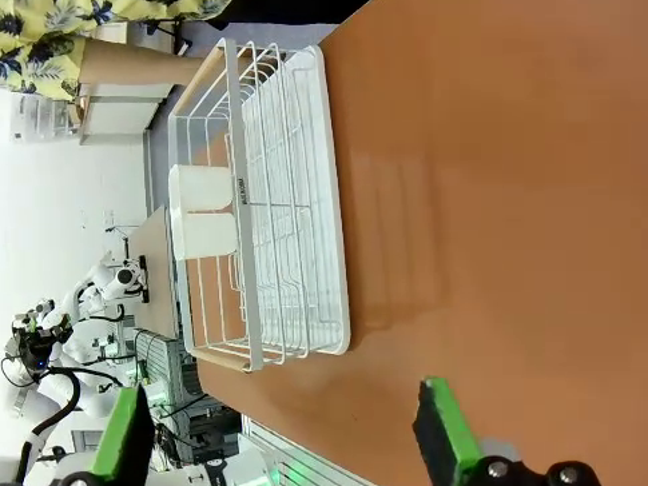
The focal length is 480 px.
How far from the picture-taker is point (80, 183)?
3.929 meters

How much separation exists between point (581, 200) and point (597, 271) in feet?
0.182

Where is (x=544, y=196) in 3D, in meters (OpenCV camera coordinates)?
(0.182, -0.040, 0.370)

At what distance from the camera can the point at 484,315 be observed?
16.89 inches

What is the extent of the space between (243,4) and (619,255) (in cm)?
84.5

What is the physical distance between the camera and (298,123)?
2.316ft

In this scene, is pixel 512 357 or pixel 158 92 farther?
pixel 158 92

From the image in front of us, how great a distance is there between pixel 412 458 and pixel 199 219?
0.479m

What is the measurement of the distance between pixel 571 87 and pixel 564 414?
26.3cm

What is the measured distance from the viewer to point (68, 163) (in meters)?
3.879

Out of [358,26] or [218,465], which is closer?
[358,26]

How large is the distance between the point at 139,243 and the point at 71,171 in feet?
6.573

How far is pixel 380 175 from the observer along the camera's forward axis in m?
0.561

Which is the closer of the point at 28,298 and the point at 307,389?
the point at 307,389

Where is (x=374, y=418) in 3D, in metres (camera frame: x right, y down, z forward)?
(0.066, 0.220, 0.580)

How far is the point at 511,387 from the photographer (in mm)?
400

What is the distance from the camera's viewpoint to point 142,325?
7.804 feet

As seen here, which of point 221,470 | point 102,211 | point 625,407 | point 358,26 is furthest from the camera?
point 102,211

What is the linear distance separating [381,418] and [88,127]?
416.4 centimetres

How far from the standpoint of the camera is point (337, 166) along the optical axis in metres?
0.643

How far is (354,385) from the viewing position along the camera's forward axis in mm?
616

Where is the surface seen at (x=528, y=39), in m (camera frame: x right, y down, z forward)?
(0.178, -0.177, 0.369)

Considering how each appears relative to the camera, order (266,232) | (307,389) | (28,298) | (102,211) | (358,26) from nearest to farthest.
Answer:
(358,26)
(307,389)
(266,232)
(28,298)
(102,211)
